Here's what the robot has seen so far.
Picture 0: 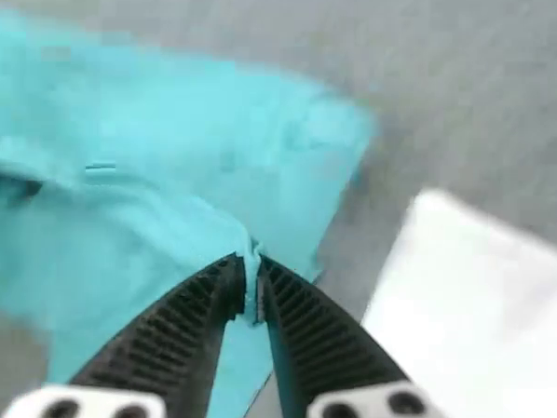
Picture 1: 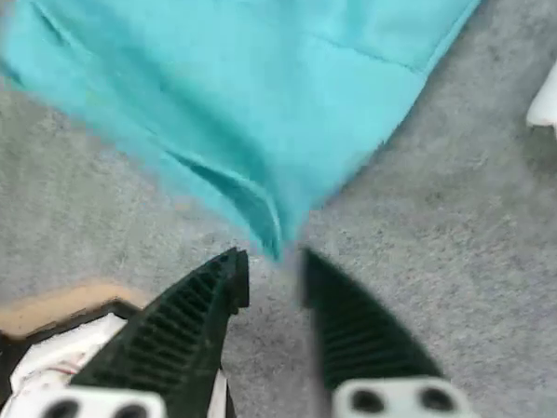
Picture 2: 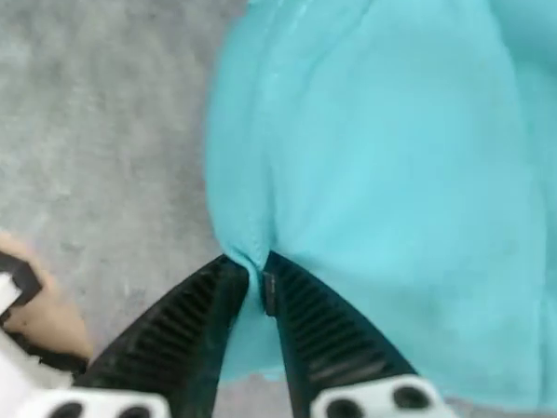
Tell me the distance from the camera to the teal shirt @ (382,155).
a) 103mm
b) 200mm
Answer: a
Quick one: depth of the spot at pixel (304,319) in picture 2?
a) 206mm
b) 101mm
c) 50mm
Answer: b
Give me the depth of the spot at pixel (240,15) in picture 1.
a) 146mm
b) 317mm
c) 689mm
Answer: a
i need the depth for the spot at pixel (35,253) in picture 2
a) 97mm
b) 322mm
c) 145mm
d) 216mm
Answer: c
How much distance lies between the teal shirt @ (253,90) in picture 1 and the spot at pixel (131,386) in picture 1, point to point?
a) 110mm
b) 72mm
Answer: a
